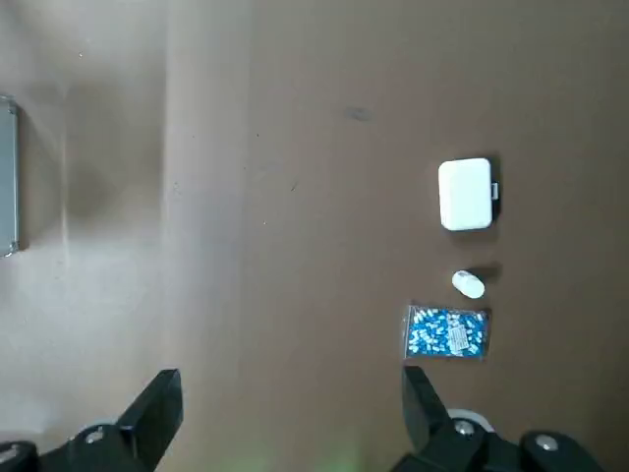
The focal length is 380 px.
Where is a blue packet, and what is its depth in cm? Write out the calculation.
Pixel: (437, 331)
Edges: (405, 331), (487, 332)
Size in the image = √((487 - 405)² + (332 - 331)²) = 82 px
Actual size ≈ 14.1 cm
Distance = focal length · actual size / size in the image = 380 · 14.1 / 82 = 65.3 cm
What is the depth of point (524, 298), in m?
0.644
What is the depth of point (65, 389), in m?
0.672
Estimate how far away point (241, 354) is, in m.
0.661
